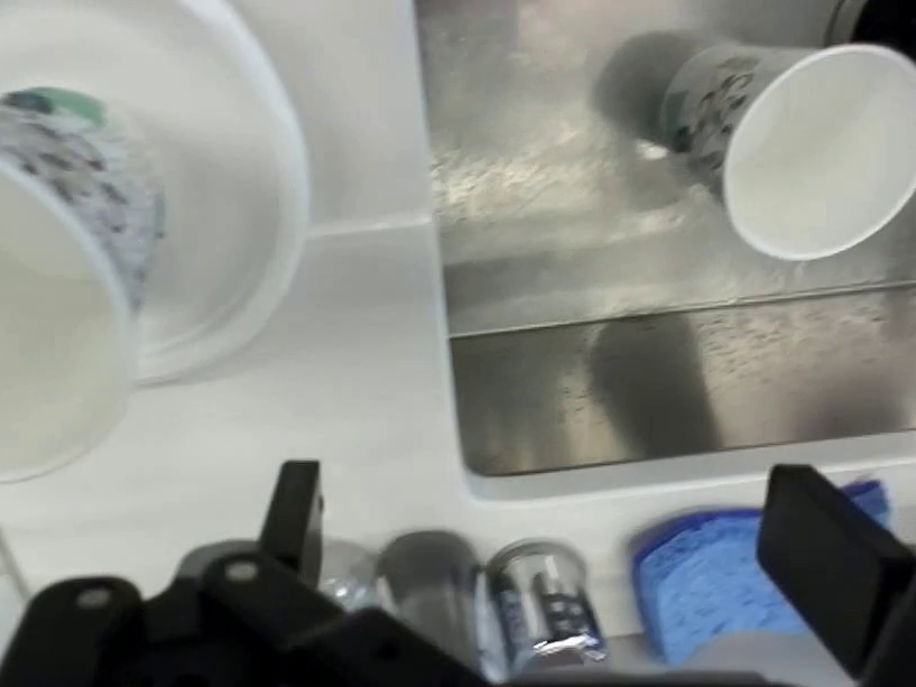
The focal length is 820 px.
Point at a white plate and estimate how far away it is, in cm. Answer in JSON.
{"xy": [166, 57], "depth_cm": 25.1}
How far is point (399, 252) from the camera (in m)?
0.295
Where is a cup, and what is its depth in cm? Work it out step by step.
Location: (798, 124)
Opposite edges: (798, 260), (800, 48)
Size in the image = sqrt((800 - 798)**2 + (260 - 48)**2) = 212 px
True size ~ 8.8 cm
Distance from the camera = focal length * true size / size in the image = 820 * 8.8 / 212 = 34.0 cm
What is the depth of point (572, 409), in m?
0.428
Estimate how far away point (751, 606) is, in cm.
36.9
